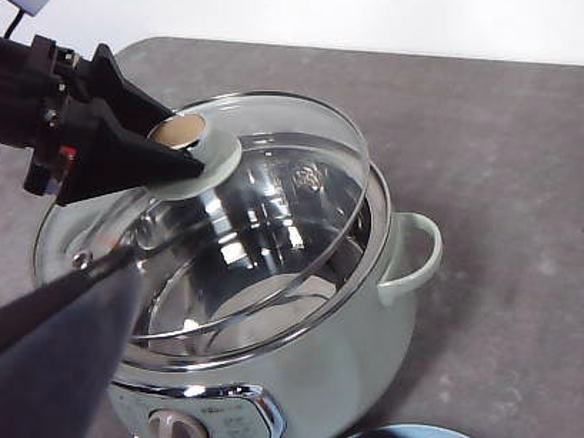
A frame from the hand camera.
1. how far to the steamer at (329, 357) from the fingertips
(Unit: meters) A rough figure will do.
0.30
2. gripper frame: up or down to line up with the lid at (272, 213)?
down
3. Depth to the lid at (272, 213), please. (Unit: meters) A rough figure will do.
0.56
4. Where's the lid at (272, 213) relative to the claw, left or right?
left
